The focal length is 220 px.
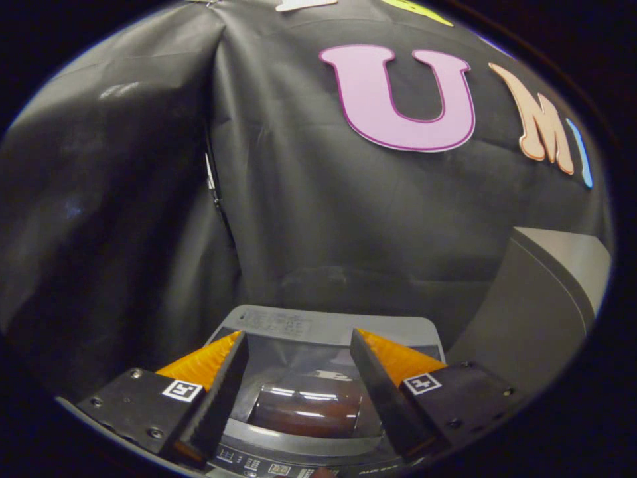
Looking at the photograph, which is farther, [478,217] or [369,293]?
[369,293]

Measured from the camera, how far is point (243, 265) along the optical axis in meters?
0.30

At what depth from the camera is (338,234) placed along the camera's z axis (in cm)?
27.7

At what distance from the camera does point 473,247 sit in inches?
9.77

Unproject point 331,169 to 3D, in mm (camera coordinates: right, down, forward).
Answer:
(17, -95, 247)

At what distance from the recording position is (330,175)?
250 mm

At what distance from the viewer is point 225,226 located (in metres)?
0.30

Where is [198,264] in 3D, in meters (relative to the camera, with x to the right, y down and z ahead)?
(-0.181, 0.043, 0.291)

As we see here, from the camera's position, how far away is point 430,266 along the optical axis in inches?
10.69

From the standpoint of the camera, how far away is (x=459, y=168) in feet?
0.71

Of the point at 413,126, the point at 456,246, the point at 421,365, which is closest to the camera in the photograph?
the point at 421,365

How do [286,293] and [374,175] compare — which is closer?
[374,175]

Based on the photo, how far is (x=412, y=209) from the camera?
0.25 m

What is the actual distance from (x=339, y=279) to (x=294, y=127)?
234 mm

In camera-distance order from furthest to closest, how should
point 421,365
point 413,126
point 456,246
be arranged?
1. point 456,246
2. point 413,126
3. point 421,365

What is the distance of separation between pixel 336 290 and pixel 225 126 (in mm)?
303

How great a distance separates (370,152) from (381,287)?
0.21 metres

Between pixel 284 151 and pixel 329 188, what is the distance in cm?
7.6

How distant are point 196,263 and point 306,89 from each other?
320 mm

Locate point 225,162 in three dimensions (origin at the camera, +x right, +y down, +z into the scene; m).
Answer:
(-0.119, -0.116, 0.249)

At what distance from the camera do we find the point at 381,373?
0.08m

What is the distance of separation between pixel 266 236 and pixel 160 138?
22.4 cm

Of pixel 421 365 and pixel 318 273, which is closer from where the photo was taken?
pixel 421 365
